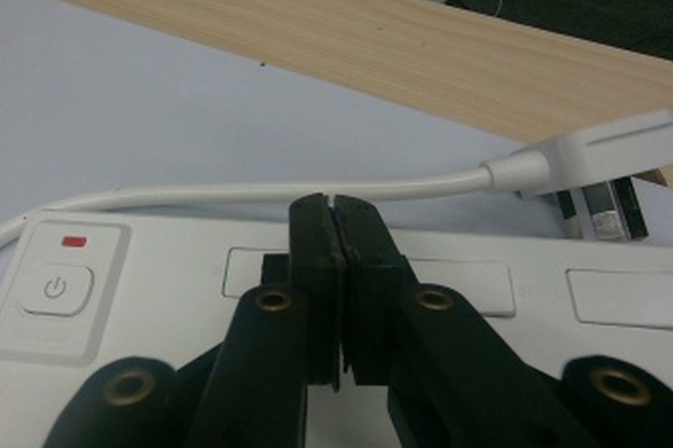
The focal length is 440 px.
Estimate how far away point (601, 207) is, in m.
0.13
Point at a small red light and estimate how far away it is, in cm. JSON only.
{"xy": [71, 242], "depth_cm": 12.1}
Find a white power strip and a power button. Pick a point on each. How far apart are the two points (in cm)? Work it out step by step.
White power strip: pixel (123, 286), depth ≈ 11.5 cm
Power button: pixel (55, 284), depth ≈ 11.4 cm
Gap across the image ≈ 1.8 cm
Depth gap = 11.5 - 11.4 = 0.1 cm
Total distance = √(gap across the image² + depth gap²) = √(1.8² + 0.1²) = 1.8 cm
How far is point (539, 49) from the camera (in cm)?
21.9
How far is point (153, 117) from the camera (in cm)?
17.9
